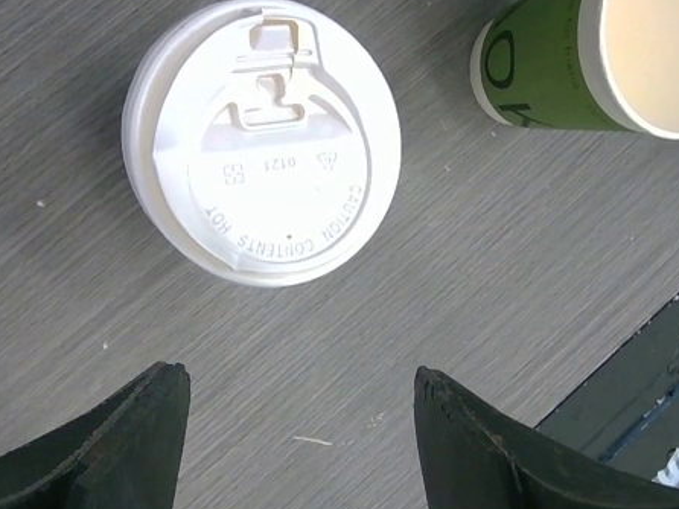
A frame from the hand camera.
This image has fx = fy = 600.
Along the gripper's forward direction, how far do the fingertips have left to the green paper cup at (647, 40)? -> About 5.3 in.
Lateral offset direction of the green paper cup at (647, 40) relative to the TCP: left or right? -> Right.
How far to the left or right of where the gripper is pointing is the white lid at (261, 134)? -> Left by 0.5 in.
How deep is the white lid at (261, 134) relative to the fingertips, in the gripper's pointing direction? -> About 2.9 in.
